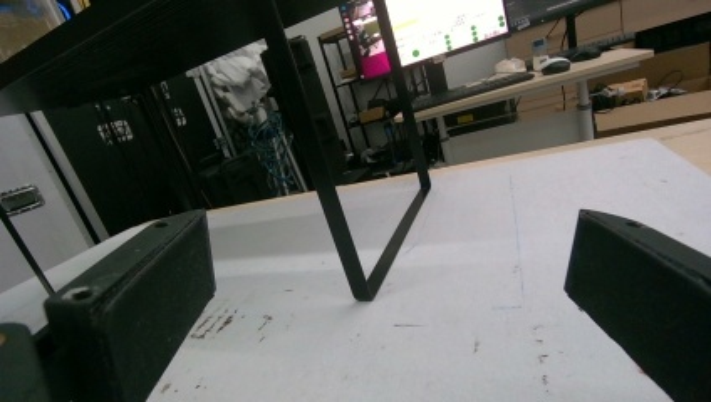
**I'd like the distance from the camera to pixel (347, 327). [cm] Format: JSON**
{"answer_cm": 21.0}

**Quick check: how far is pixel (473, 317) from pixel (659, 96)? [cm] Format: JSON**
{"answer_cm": 211.7}

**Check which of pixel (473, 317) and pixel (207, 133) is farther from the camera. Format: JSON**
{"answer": "pixel (207, 133)"}

